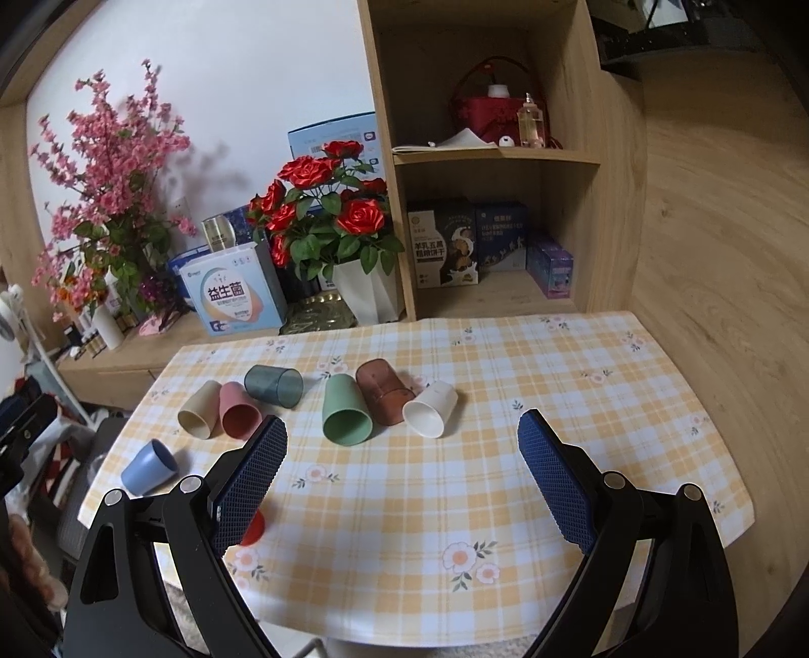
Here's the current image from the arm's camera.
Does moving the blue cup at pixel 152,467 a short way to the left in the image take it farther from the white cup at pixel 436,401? yes
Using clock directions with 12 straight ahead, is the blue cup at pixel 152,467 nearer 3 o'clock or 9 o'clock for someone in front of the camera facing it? 3 o'clock
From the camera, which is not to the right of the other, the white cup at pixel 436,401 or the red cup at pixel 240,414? the red cup
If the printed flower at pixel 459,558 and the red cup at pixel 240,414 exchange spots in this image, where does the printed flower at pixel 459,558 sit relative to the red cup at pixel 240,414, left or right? left
